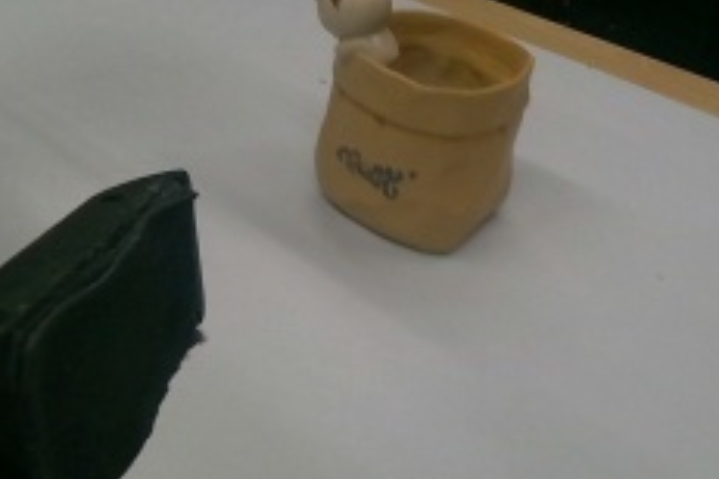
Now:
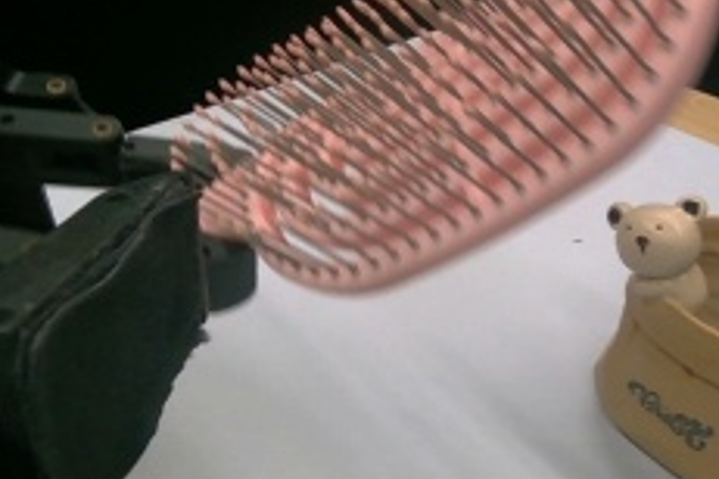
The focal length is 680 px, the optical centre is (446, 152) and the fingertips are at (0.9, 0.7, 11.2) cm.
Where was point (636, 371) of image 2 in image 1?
[342, 136]
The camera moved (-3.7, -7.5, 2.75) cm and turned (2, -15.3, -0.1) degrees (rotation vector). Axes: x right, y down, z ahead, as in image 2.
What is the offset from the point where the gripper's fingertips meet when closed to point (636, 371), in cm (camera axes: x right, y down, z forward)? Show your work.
In image 1: (342, 136)
Lens distortion: small
With the camera's turn undone = (342, 136) rotated by (-2, 15.3, 0.1) degrees = (525, 160)
Shift in y = 160 − 371 = -211 px
Pixels from centre = 160 − 152 = 8 px
Depth = (focal length × move down − pixels from centre × move ahead) ÷ shift = (680 × (-7.5) − 8 × 2.75) ÷ (-211) = (-5100 − 22) ÷ (-211) = -5122 ÷ (-211) = 24.3 cm
Right of the camera = (x − centre x) × depth ÷ focal length = (636 − 446) × 24.3 ÷ 680 = 6.8 cm
Down from the camera = (y − centre y) × depth ÷ focal length = (371 − 152) × 24.3 ÷ 680 = 7.8 cm
From the fingertips = (right, down, depth) − fingertips = (6.8, 7.8, 24.3) − (0.9, 0.7, 11.2) = (5.9, 7.1, 13.1) cm
Is that point where the fingertips would close? no
